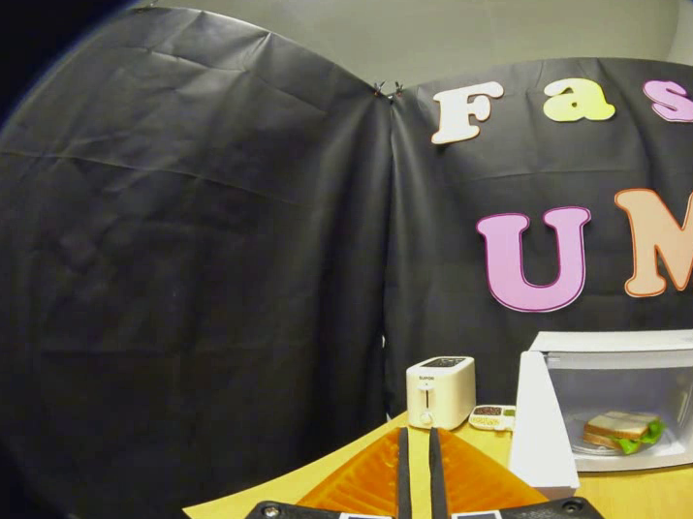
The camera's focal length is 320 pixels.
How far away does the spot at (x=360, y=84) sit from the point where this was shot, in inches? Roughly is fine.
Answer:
About 41 inches
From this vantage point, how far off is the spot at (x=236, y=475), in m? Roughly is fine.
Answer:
About 0.48 metres
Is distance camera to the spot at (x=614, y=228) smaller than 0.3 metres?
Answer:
No
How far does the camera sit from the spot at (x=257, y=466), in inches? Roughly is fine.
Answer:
About 20 inches
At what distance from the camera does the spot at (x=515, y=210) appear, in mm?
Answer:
About 729 millimetres
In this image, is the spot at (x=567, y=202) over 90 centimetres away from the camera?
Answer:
No
